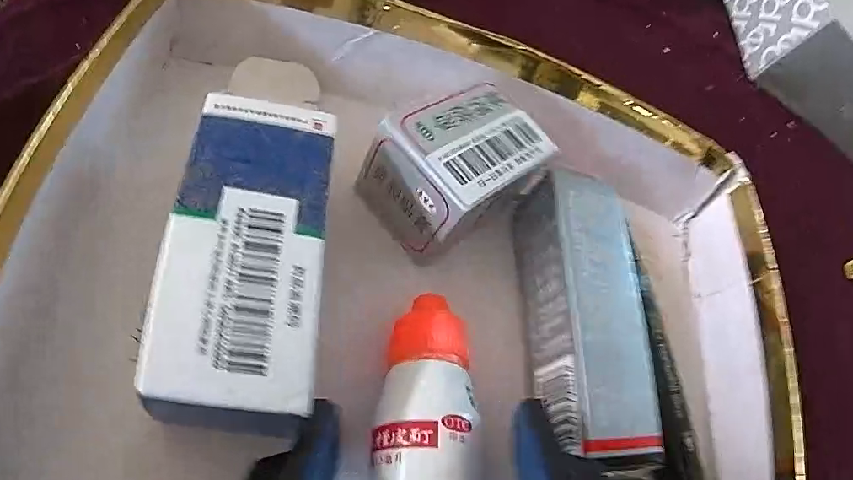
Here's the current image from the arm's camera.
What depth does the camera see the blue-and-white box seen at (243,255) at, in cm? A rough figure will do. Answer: That's 10 cm.
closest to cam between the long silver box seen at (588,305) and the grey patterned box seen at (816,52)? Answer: Going with the long silver box.
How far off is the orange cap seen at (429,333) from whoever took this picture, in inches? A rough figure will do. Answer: 5 in.
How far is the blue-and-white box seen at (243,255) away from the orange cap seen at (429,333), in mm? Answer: My estimate is 47 mm.
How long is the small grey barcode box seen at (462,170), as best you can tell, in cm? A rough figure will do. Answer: I'd say 5 cm.
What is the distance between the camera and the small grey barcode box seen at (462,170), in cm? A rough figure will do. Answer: Estimated at 13 cm.
